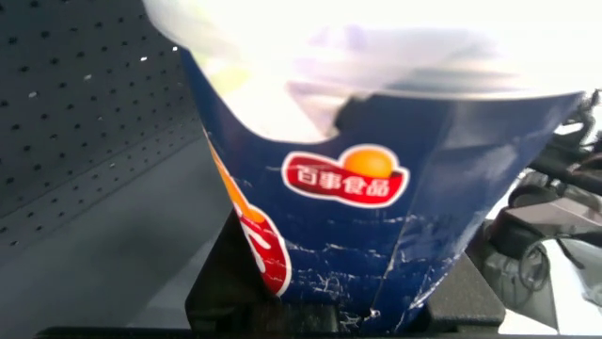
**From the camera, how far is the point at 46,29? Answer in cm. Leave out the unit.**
25.3

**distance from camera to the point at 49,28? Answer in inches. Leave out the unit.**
10.0

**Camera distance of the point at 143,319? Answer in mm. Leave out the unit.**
298

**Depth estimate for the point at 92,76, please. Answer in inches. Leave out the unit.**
12.1

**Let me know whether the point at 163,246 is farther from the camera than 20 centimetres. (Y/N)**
Y

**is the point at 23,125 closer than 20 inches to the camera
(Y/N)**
Y

